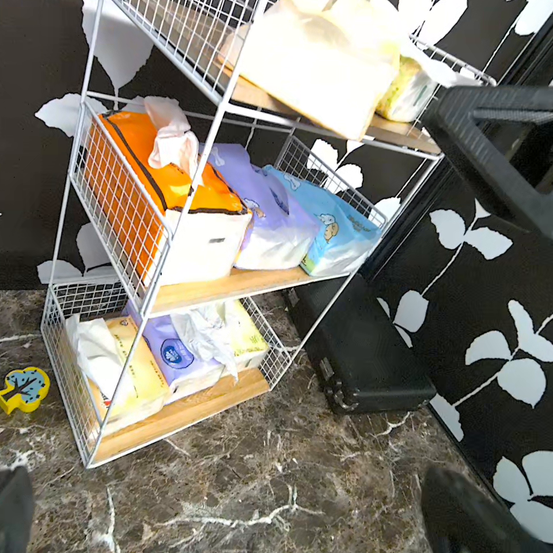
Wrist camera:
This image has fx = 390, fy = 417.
Counting only the direction the gripper points, the light blue pack at x=331, y=233 is ahead of the jaw tips by 33.5 cm.
To grasp the orange-and-white box at x=170, y=197, the jaws have to slide left.
To bring the tool in line with the light blue pack at x=331, y=233, nudge it right.
